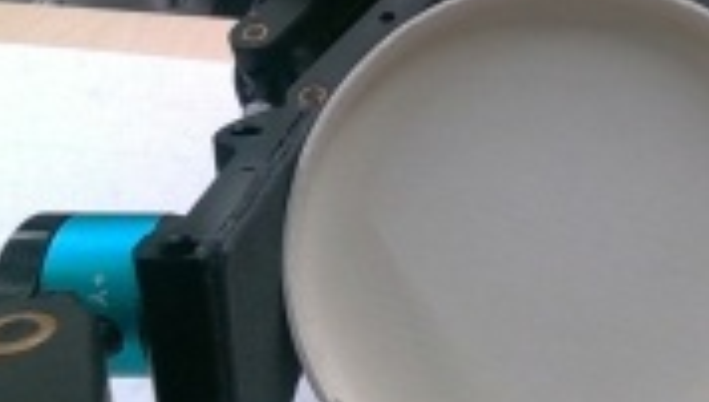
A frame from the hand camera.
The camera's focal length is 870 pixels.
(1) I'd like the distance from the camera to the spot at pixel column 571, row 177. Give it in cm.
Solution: 8.7
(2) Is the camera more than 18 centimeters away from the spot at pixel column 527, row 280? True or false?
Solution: false
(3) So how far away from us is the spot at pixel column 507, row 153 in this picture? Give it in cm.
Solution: 8.9
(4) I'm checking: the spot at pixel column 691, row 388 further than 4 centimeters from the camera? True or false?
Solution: true
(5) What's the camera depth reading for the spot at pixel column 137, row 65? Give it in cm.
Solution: 57.0
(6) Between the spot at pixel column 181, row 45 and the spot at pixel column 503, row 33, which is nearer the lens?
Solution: spot at pixel column 503, row 33
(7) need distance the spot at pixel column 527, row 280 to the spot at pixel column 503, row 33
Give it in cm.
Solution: 2.6
